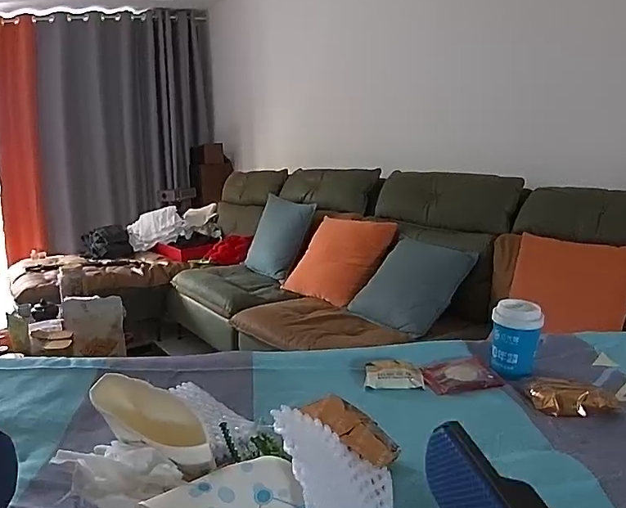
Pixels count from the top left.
Give me the depth of pixel x=430, y=304. Use metres. Reply in plain English.
Roughly 1.69 meters from the viewpoint.

Is there a blue cup in this image?
Yes

